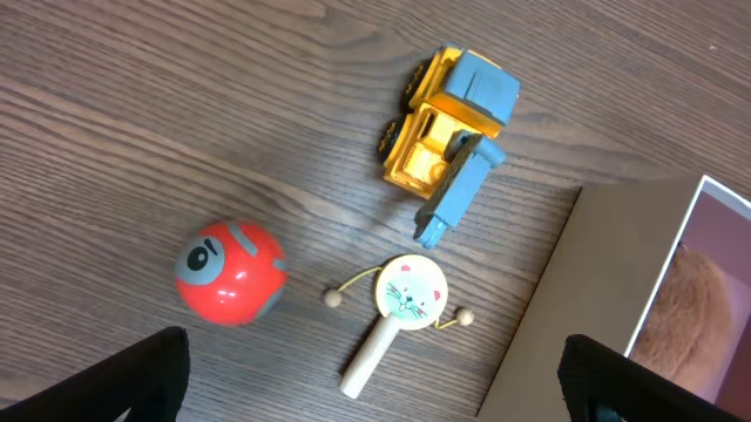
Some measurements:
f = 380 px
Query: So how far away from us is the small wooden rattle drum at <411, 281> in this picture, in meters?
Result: It's 0.263m away.
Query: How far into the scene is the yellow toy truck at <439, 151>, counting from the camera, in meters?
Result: 0.216m from the camera.
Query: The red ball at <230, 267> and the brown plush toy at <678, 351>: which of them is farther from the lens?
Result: The brown plush toy is further.
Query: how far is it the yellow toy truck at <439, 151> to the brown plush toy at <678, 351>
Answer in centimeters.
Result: It's about 21.2cm.
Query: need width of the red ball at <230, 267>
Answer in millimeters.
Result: Maybe 56mm.
